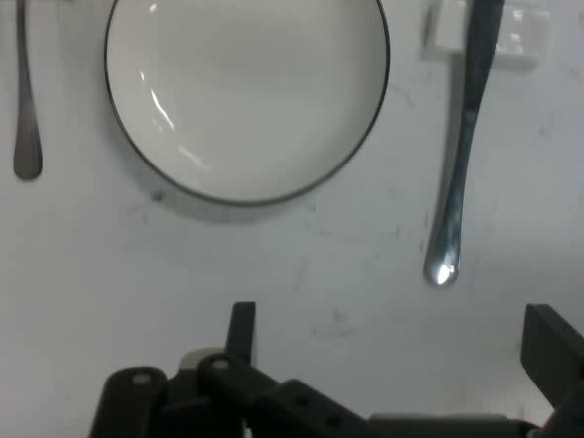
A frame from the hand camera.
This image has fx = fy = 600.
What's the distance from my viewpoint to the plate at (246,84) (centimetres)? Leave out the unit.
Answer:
41.6
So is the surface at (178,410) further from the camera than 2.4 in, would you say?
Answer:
yes
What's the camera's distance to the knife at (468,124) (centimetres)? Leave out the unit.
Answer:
41.4
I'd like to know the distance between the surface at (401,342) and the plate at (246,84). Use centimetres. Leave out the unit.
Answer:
21.5
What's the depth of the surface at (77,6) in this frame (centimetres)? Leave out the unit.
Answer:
41.8
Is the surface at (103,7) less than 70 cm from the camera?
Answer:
yes
